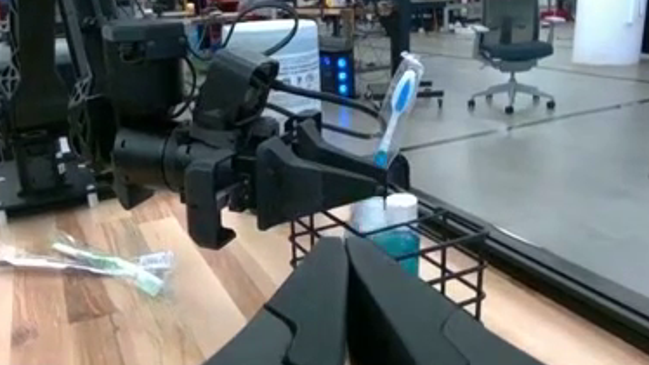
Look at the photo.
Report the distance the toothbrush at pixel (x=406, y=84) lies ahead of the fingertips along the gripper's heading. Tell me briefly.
Around 27 cm forward.
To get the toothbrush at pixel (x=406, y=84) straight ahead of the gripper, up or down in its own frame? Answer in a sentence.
Go down.
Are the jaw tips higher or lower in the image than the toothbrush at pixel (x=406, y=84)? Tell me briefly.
In the image, the jaw tips appear lower than the toothbrush at pixel (x=406, y=84).
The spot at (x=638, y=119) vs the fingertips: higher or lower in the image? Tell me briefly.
In the image, the spot at (x=638, y=119) appears higher than the fingertips.
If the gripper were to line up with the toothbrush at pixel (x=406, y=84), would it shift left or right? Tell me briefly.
right
